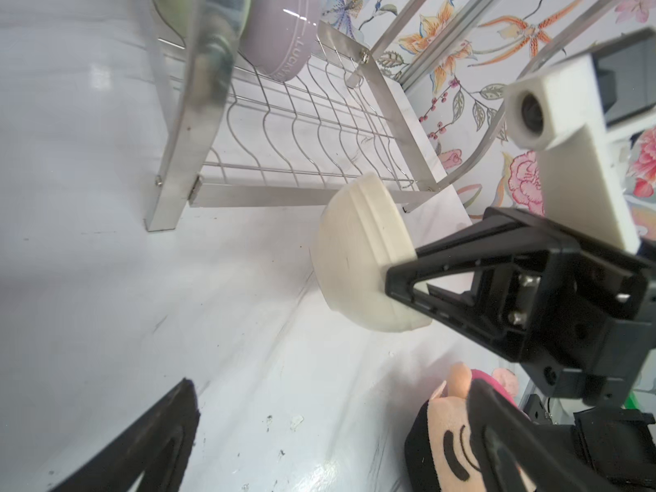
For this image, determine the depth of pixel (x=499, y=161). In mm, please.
670 mm.
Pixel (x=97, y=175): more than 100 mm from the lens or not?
Yes.
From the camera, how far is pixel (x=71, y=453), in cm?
15.4 cm.
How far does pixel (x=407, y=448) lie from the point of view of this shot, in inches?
10.7 in.
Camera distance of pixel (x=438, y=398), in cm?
26.7 cm.
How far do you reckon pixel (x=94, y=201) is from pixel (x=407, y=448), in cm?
33.6 cm.
